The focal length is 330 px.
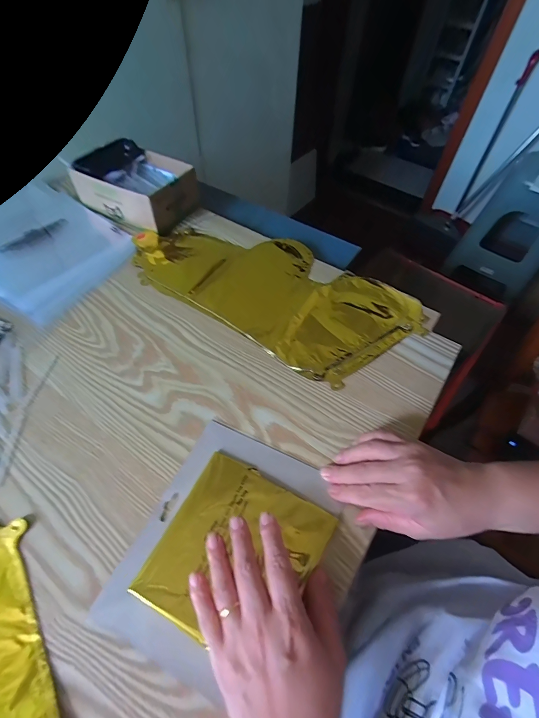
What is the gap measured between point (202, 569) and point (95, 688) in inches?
4.16

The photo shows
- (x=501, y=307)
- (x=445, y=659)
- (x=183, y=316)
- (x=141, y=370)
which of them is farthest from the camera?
(x=501, y=307)

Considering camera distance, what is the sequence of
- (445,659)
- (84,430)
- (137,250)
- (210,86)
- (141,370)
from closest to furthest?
(445,659) < (84,430) < (141,370) < (137,250) < (210,86)

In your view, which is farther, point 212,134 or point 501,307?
point 212,134

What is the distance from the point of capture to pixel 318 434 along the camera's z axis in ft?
1.203

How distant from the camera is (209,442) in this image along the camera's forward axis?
0.357 metres

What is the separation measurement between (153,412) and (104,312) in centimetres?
18.5

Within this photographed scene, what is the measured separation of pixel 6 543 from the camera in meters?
0.299

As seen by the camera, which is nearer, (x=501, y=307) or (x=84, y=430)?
(x=84, y=430)

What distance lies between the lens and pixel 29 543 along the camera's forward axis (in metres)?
0.301

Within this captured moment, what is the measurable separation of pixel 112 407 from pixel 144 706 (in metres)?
0.261

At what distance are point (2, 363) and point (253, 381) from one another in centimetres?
31.7

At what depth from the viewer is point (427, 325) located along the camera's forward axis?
464mm

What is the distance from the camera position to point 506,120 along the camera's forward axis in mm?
1622

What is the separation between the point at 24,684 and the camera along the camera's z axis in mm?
245

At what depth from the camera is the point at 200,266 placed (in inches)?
20.66

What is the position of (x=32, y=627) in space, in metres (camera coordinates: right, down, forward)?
(-0.192, 0.219, 0.266)

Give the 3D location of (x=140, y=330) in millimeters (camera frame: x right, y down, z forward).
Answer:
(-177, -39, 451)

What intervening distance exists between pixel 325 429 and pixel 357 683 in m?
0.226

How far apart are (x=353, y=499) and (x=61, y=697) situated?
27.0 cm

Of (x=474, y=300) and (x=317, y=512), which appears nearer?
(x=317, y=512)

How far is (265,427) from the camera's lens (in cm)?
37.1

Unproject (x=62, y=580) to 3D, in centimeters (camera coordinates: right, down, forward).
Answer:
(-18.1, 19.4, 28.7)
